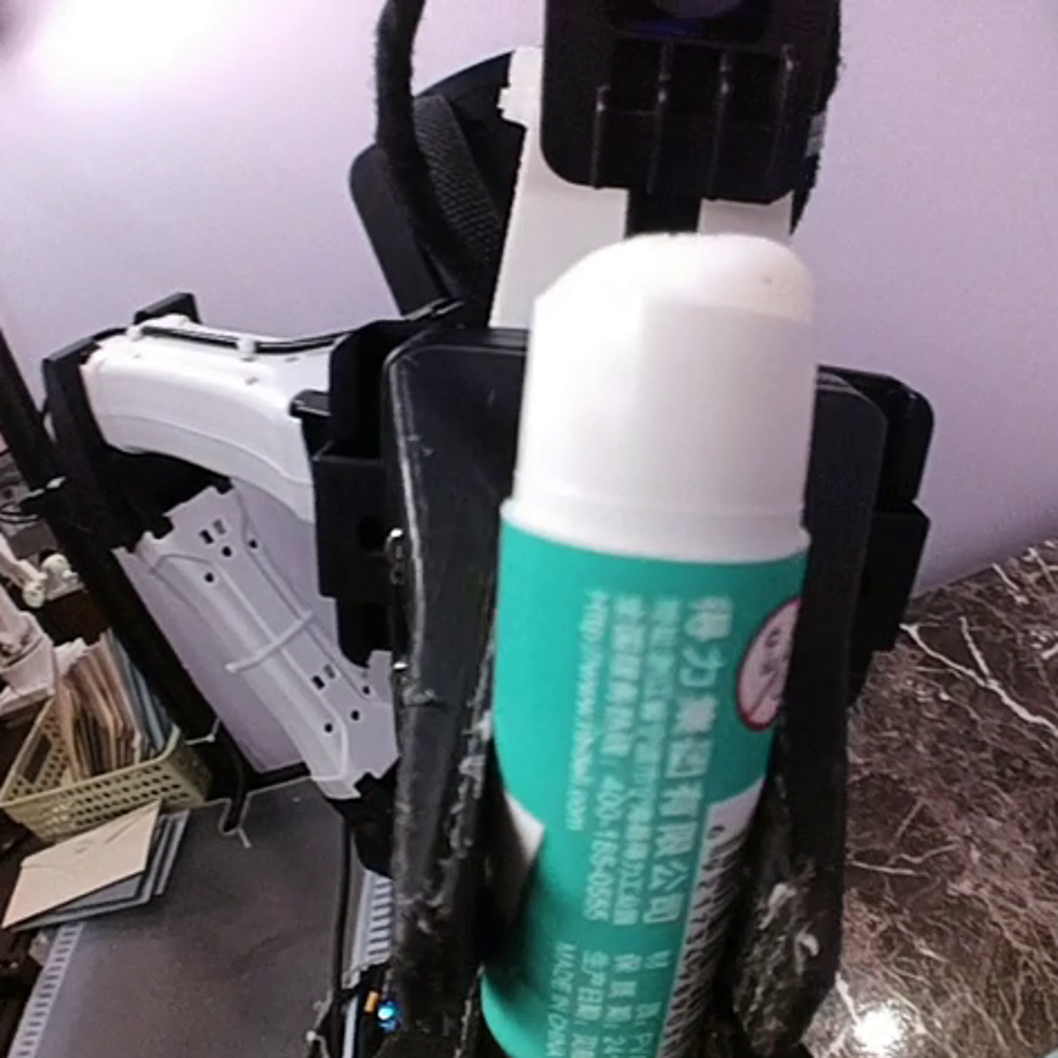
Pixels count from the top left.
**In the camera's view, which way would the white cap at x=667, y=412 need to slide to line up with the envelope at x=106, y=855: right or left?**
left

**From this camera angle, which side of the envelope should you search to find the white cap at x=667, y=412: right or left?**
right

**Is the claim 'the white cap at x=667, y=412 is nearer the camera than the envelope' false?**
no

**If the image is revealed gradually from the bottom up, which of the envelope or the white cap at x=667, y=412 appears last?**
the white cap

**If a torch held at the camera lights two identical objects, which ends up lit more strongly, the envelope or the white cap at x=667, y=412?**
the white cap

